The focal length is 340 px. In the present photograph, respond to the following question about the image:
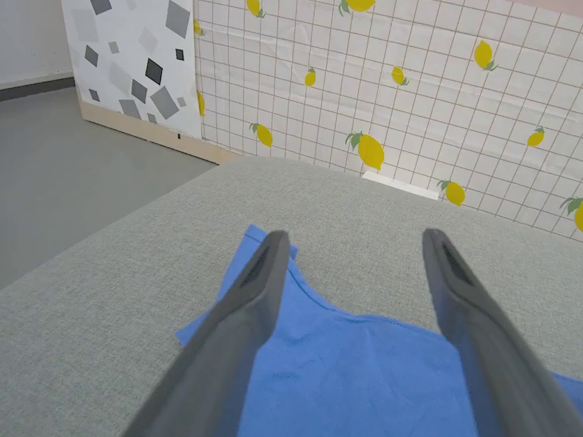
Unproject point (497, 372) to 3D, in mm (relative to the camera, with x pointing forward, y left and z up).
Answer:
(70, -45, -34)

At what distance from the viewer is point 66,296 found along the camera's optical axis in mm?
265

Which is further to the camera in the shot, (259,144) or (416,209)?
(259,144)

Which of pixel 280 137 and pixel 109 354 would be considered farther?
pixel 280 137

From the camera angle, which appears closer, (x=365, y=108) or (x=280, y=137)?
(x=365, y=108)

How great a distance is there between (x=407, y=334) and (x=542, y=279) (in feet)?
0.55

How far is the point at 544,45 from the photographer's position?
65.8 centimetres

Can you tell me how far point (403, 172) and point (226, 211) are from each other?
70.1cm

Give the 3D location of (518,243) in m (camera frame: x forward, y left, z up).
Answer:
(0.347, -0.249, -0.027)

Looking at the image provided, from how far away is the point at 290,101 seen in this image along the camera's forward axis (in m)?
1.00

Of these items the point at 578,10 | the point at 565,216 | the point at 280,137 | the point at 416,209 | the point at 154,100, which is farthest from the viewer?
the point at 154,100

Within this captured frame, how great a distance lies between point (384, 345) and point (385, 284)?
6.4 cm

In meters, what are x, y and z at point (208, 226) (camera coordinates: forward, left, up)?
(0.342, 0.078, -0.007)

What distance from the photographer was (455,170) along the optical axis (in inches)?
34.23

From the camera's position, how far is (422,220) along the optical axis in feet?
1.22

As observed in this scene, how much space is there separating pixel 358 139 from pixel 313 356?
2.684 feet

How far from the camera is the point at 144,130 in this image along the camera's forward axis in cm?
133.1

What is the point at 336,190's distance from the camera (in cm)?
42.0

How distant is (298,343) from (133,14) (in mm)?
1214

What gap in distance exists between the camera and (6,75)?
59.96 inches

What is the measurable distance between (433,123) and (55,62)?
1.70 metres

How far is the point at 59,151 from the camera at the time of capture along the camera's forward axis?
1.26 m

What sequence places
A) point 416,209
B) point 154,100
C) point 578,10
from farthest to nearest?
point 154,100 → point 578,10 → point 416,209
